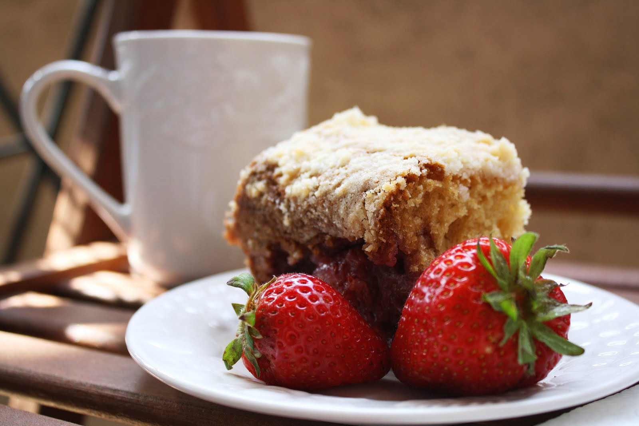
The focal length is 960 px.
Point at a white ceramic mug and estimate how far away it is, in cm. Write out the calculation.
Position in the image: (181, 135)
Edges: (118, 234), (248, 32)
Size in pixels = √((248 − 118)² + (234 − 32)²) = 240 px
Real size ≈ 9.6 cm
Distance from the camera = focal length × real size / size in pixels = 960 × 9.6 / 240 = 38.4 cm
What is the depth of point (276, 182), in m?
0.318
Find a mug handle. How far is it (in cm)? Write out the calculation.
Position in the image: (52, 149)
Edges: (52, 62), (121, 240)
Size in pixels = √((121 − 52)² + (240 − 62)²) = 191 px
Real size ≈ 7.8 cm
Distance from the camera = focal length × real size / size in pixels = 960 × 7.8 / 191 = 39.2 cm
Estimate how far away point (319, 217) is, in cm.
29.9
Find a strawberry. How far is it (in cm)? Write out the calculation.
Position in the image: (482, 320)
Edges: (392, 367), (567, 250)
Size in pixels = √((567 − 392)² + (367 − 250)²) = 211 px
Real size ≈ 5.3 cm
Distance from the camera = focal length × real size / size in pixels = 960 × 5.3 / 211 = 24.1 cm
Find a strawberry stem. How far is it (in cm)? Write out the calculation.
Position in the image: (526, 298)
Edges: (492, 237), (533, 373)
Size in pixels = √((533 − 492)² + (373 − 237)²) = 142 px
Real size ≈ 3.5 cm
Distance from the camera = focal length × real size / size in pixels = 960 × 3.5 / 142 = 23.7 cm
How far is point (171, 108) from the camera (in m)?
0.374
